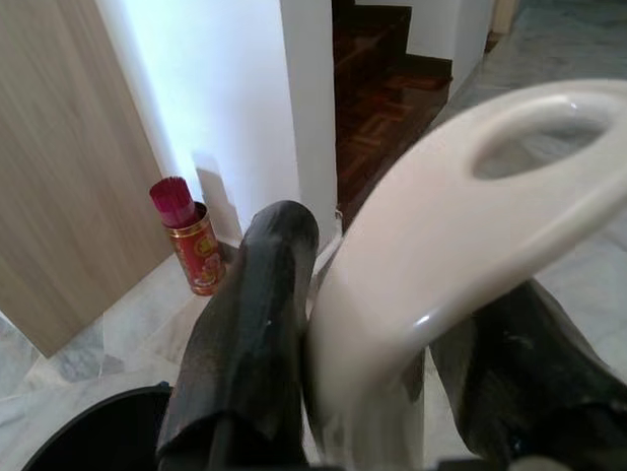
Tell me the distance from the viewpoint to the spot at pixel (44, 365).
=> 95.3cm
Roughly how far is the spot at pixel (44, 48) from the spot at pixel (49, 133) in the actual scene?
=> 15.9cm
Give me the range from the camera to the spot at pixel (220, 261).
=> 105.7cm
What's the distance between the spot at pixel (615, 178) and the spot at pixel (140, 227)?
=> 112.7cm
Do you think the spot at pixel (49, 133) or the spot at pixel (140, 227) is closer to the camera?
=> the spot at pixel (49, 133)
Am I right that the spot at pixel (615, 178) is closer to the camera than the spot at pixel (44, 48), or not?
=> yes
